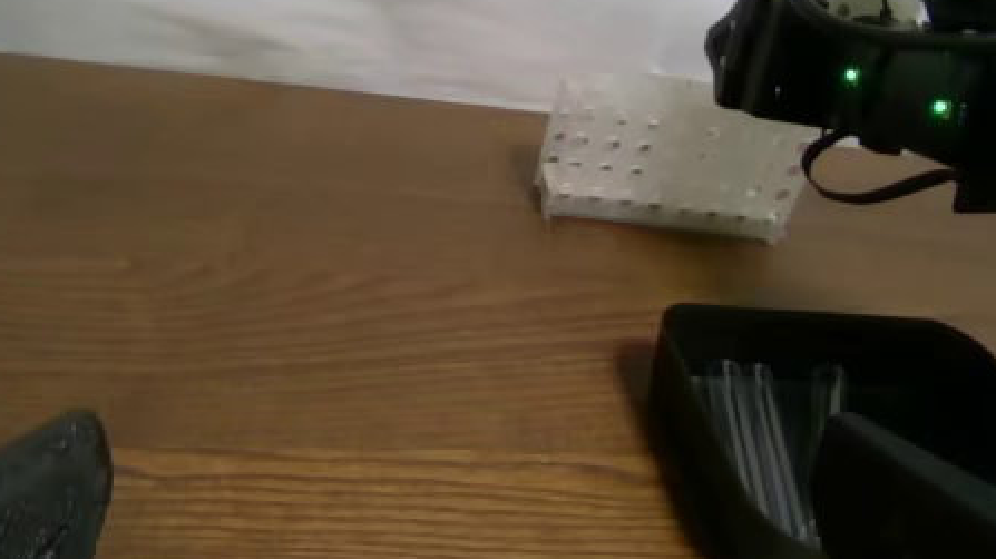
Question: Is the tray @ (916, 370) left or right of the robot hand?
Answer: right

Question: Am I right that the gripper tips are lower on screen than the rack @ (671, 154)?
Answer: yes

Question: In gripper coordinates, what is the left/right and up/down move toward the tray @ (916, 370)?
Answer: 23.8cm right, 19.0cm down

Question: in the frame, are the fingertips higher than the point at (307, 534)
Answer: yes

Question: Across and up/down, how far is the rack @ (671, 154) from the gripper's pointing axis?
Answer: 12.3cm right, 12.3cm down

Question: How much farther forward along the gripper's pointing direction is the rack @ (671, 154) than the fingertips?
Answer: ~38.8cm

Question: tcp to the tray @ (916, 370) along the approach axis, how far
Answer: ~25.3cm

